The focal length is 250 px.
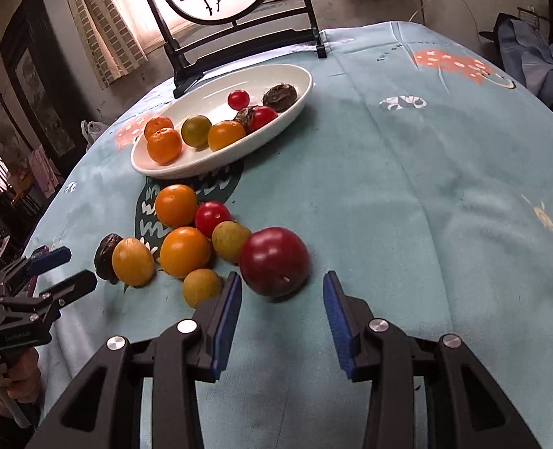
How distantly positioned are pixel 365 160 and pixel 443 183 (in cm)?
6.7

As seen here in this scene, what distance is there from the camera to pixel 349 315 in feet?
0.28

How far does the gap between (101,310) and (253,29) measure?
1.20 meters

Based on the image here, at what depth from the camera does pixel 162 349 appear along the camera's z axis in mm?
66

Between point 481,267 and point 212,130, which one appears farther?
point 212,130

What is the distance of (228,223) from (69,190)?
1.536ft

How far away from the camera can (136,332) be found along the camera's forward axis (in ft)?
0.52

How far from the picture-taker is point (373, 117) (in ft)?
0.71

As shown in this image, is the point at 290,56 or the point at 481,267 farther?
the point at 290,56

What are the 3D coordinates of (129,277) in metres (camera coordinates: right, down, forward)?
(-0.117, 0.043, 0.172)

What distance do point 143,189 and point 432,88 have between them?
0.37m

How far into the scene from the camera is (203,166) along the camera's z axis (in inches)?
8.57

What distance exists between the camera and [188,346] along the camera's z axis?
72 millimetres

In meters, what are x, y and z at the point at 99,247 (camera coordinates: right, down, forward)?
(-0.163, 0.023, 0.189)

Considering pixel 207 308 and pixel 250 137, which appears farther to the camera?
pixel 250 137

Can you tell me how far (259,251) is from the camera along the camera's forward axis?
0.428 feet

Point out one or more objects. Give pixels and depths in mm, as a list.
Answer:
- red tomato (212,216): 176 mm
- white plate (279,118): 213 mm
- big dark red fruit (274,261): 127 mm

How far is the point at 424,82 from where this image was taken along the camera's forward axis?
23.1cm
